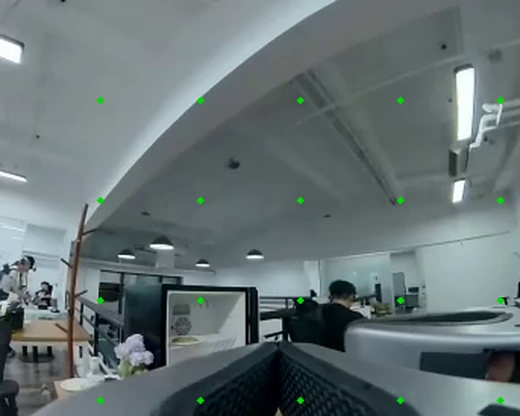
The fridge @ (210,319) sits ninety-eight centimetres from the camera.
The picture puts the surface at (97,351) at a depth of one hundred seventy-two centimetres.
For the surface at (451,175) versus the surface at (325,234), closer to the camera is the surface at (451,175).
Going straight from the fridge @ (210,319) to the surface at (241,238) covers five hundred forty centimetres.
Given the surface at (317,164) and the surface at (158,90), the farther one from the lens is the surface at (317,164).
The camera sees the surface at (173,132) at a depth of one hundred thirty-three centimetres.
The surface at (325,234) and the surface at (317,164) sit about two hundred twenty-six centimetres from each other.
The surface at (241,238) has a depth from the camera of six hundred thirty-six centimetres.
